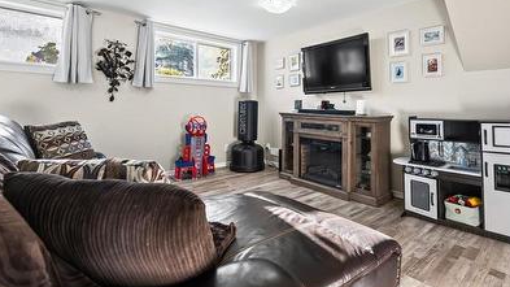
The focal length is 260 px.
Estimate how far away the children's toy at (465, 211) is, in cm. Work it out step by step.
Edges: (444, 211), (481, 211)
Actual size ≈ 31.0 cm
Size in the image = 481 - 444 = 37 px
Distance = focal length · actual size / size in the image = 260 · 31.0 / 37 = 217.8 cm
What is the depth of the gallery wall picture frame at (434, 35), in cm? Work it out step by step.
Edges: (420, 35), (445, 35)
Actual size ≈ 26.5 cm
Size in the image = 445 - 420 = 25 px
Distance = focal length · actual size / size in the image = 260 · 26.5 / 25 = 275.6 cm
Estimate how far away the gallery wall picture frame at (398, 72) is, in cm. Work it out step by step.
Edges: (398, 60), (398, 83)
Actual size ≈ 26.0 cm
Size in the image = 83 - 60 = 23 px
Distance = focal length · actual size / size in the image = 260 · 26.0 / 23 = 293.9 cm
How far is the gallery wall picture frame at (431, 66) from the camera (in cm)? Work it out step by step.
Edges: (432, 53), (433, 76)
Actual size ≈ 24.9 cm
Size in the image = √((433 - 432)² + (76 - 53)²) = 23 px
Distance = focal length · actual size / size in the image = 260 · 24.9 / 23 = 281.5 cm
